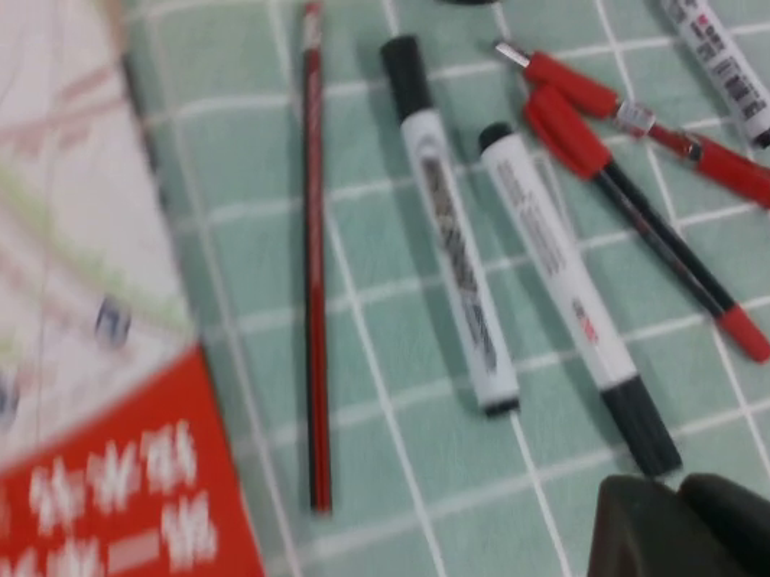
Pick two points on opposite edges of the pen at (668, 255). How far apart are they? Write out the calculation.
Real size ≈ 14.2 cm
Edges: (532, 95), (757, 361)
Apparent size = √((757 - 532)² + (361 - 95)²) = 348 px
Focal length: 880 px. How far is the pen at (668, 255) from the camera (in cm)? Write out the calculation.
Distance from the camera = focal length · real size / apparent size = 880 · 14.2 / 348 = 35.9 cm
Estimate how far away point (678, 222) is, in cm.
37.3
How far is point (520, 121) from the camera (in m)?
0.37
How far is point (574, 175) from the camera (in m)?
0.37
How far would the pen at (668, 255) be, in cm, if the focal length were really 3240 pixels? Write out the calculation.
Distance from the camera = focal length · real size / apparent size = 3240 · 14.2 / 348 = 132.2 cm
